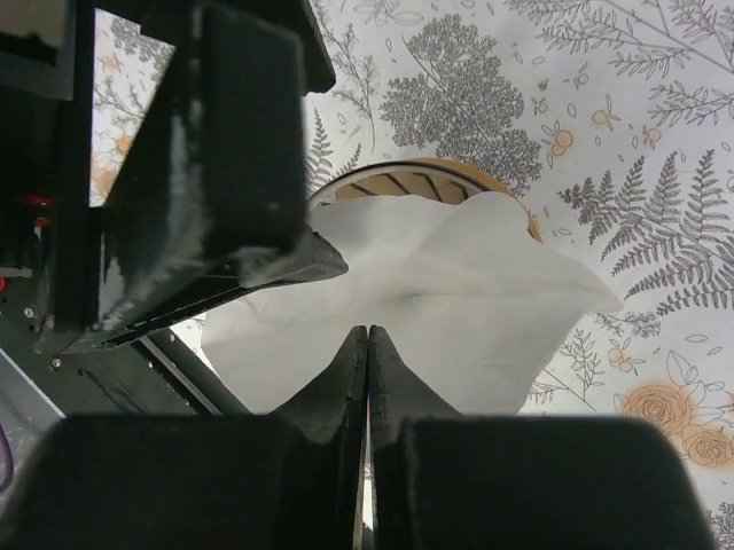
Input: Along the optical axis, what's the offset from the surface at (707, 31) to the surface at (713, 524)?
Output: 0.047 meters
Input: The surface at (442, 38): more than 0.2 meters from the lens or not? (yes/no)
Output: yes
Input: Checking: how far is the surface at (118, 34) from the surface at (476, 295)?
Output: 0.383 meters
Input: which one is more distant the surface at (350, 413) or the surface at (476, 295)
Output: the surface at (476, 295)
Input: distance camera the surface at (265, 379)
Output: 0.160 meters
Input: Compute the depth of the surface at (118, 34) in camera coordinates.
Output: 0.362 meters
